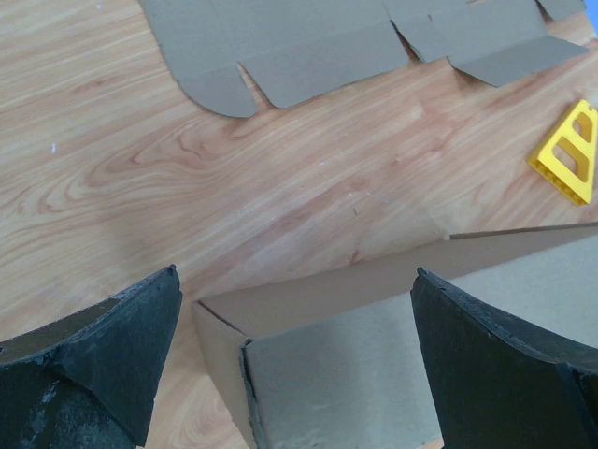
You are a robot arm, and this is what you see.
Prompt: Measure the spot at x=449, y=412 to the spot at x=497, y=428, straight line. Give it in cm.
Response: 3 cm

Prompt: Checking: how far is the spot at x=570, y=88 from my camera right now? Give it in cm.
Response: 53 cm

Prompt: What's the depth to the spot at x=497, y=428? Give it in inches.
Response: 3 in

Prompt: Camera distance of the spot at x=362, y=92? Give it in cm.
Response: 41 cm

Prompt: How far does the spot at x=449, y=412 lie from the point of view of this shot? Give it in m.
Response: 0.11 m

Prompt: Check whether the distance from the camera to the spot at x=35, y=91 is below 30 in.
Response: Yes

